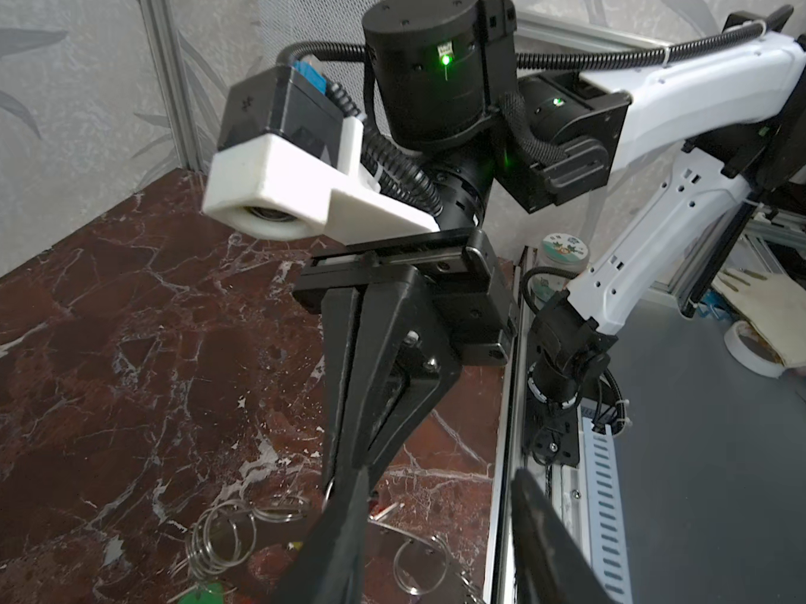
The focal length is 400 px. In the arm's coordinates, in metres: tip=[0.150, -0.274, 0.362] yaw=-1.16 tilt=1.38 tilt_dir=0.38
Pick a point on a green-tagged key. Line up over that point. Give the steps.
Green-tagged key: at (201, 600)
Going straight down, the gripper lands: below the picture
Offset right in the picture ≈ -0.152 m
Offset up in the picture ≈ 0.067 m
Picture right, in the arm's axes = (cos(yaw), sin(yaw)) = (cos(-1.16), sin(-1.16)) = (0.399, -0.917)
Picture up, in the arm's axes = (-sin(yaw), cos(yaw)) = (0.917, 0.399)
Move = offset right · picture right + offset up · picture up = -0.152 · (0.399, -0.917) + 0.067 · (0.917, 0.399) = (0.001, 0.166) m
Target = tip + move = (0.150, -0.274) + (0.001, 0.166) = (0.151, -0.108) m
Length of the move = √(0.001² + 0.166²) = 0.166 m
Lined up before moving (within 0.02 m)? 0.166 ≥ 0.02, so no
